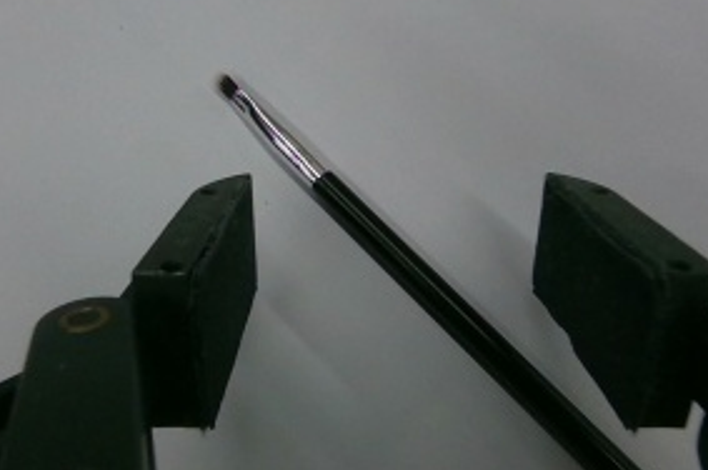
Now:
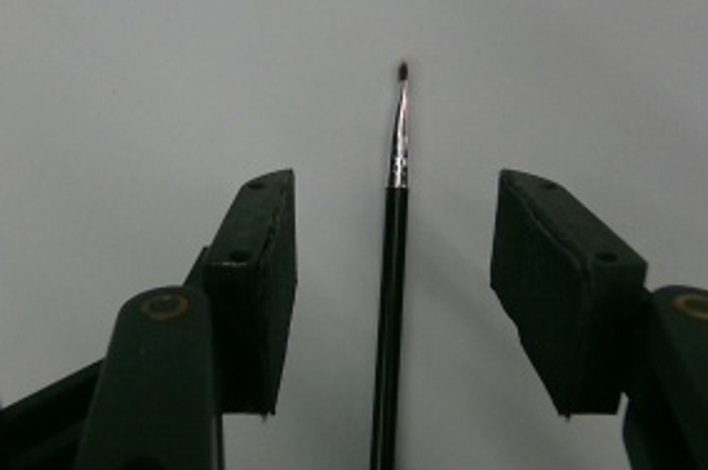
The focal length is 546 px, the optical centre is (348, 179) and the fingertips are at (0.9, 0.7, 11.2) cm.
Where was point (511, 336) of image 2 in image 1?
[560, 346]
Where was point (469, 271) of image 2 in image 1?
[500, 277]
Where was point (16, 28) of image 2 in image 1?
out of view
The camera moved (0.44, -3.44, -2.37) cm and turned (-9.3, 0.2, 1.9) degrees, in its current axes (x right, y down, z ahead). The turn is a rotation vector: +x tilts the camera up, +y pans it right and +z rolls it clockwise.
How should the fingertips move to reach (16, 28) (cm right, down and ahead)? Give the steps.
Same point in image 1: out of view, so can't triangulate
Depth by eye ≈ 15.7 cm
Right of the camera ≈ -9.7 cm
Down from the camera ≈ -4.4 cm
Offset = (right, down, depth) − fingertips = (-9.7, -4.4, 15.7) − (0.9, 0.7, 11.2) = (-10.6, -5.1, 4.5) cm
Is that point where the fingertips would close? no
